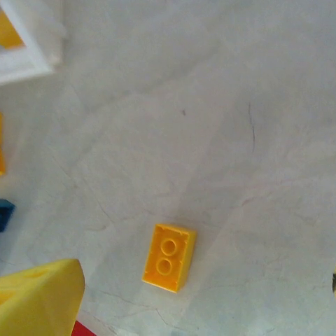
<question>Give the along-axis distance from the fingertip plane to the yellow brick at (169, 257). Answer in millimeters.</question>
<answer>101 millimeters</answer>
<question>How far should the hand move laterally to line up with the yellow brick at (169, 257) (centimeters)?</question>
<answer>2.9 centimeters to the left</answer>
